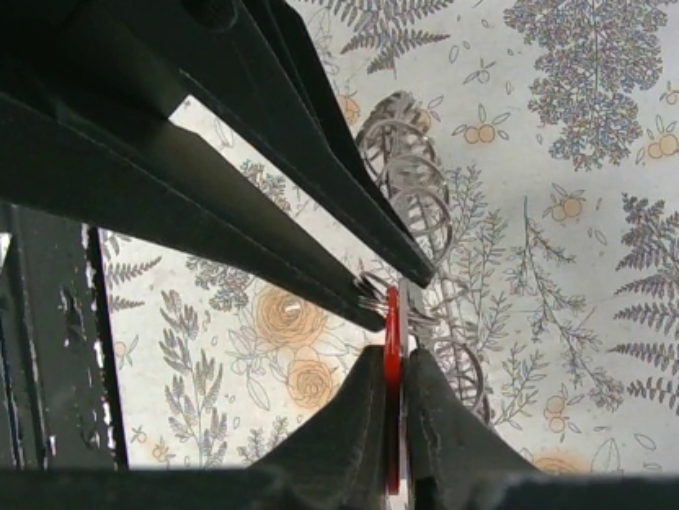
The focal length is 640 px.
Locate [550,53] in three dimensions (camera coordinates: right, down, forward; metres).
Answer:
(0.114, -0.109, 0.341)

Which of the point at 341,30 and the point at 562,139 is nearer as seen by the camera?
the point at 562,139

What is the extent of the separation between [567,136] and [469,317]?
11.1cm

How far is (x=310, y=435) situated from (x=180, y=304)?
29.7cm

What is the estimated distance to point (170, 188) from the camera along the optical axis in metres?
0.12

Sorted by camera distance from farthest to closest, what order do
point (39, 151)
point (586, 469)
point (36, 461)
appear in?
point (36, 461)
point (586, 469)
point (39, 151)

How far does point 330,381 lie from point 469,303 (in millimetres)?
88

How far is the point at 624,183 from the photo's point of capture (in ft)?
1.07

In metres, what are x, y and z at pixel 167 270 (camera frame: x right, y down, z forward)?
(-0.098, 0.009, 0.379)

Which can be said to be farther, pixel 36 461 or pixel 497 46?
pixel 36 461

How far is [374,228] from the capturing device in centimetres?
14.0

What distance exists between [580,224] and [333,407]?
10.41 inches

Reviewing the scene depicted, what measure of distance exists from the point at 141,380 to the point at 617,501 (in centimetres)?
37.4

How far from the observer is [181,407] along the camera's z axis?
371mm

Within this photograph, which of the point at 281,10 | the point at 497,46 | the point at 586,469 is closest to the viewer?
the point at 281,10

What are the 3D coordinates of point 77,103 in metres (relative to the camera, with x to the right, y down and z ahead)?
(-0.044, -0.025, 0.113)

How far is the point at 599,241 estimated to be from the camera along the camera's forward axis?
1.075 feet

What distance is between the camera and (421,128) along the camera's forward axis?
1.156 ft

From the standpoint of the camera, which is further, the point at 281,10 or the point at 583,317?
the point at 583,317

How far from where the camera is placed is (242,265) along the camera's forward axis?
135 mm

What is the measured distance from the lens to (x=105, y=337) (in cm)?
38.4

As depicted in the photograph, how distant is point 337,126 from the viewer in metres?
0.17

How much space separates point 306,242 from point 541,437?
0.23 metres
